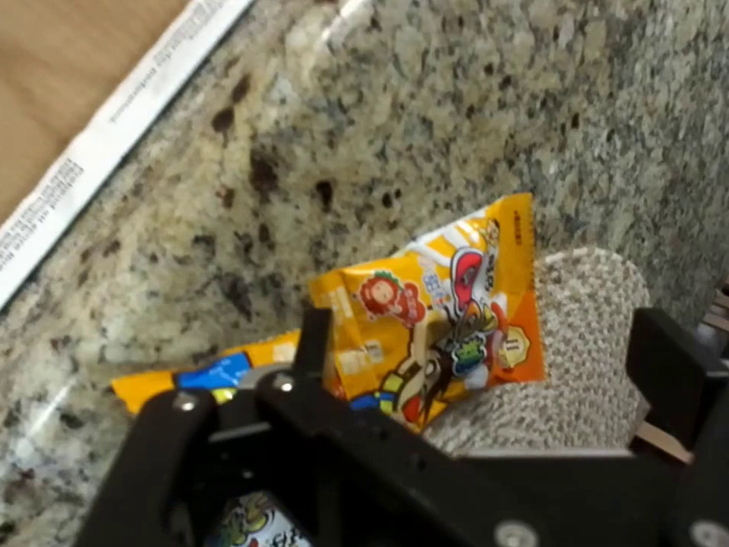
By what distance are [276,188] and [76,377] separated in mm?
76

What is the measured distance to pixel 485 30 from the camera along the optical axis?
0.671ft

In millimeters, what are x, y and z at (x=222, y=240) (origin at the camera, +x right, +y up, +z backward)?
(-42, 10, -164)

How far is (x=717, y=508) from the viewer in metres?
0.072

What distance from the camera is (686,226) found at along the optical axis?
40.9 centimetres

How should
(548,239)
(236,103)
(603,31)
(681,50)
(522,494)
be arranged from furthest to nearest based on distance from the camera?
(681,50) → (548,239) → (603,31) → (236,103) → (522,494)

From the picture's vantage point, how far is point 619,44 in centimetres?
26.6

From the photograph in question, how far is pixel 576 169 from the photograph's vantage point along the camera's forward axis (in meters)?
0.279

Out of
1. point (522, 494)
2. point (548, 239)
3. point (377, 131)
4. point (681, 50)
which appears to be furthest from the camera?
point (681, 50)

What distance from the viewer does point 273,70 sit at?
0.166 metres

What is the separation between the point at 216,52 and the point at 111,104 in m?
0.048

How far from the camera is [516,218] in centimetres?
23.5

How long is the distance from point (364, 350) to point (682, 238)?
1.072 feet

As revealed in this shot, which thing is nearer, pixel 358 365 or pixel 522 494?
pixel 522 494

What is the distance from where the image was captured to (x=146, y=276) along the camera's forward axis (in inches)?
6.14

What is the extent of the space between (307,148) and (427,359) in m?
0.091

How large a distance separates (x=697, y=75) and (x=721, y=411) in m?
0.309

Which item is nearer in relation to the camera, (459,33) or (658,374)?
(658,374)

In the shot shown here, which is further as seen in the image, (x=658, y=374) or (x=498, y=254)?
(x=498, y=254)

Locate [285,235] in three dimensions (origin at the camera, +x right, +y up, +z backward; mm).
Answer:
(-25, 12, -178)

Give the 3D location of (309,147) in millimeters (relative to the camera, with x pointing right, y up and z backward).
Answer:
(-17, 39, -173)

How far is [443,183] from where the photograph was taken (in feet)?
0.716

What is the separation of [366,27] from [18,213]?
15.4 cm
